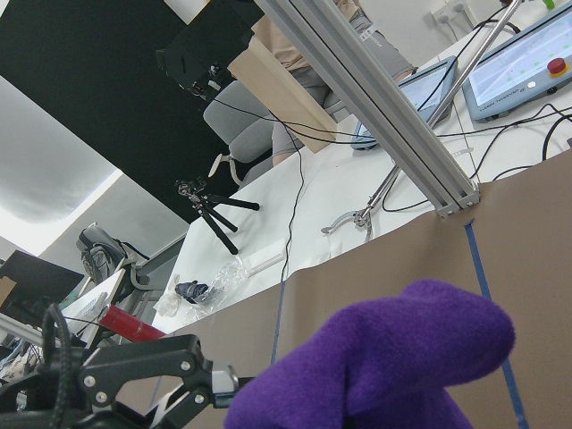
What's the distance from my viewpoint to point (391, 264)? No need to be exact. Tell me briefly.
Point (391, 264) is at a depth of 27 inches.
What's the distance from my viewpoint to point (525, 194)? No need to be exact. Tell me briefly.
Point (525, 194) is at a depth of 23 inches.
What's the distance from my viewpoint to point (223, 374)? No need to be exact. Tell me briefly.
Point (223, 374) is at a depth of 10 inches.
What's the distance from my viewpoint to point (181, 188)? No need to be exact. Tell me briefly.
Point (181, 188) is at a depth of 52 inches.
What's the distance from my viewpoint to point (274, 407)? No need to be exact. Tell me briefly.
Point (274, 407) is at a depth of 5 inches.
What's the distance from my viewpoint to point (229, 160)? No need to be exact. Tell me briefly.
Point (229, 160) is at a depth of 101 inches.
